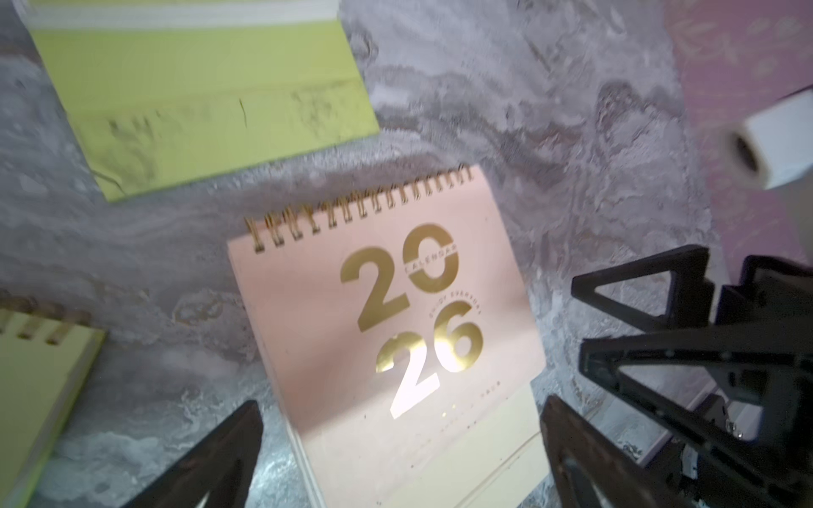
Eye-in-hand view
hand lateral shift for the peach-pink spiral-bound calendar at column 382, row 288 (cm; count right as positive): -1
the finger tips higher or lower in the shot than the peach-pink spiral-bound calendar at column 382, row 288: lower
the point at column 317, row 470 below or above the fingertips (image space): below
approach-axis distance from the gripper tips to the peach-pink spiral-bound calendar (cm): 6
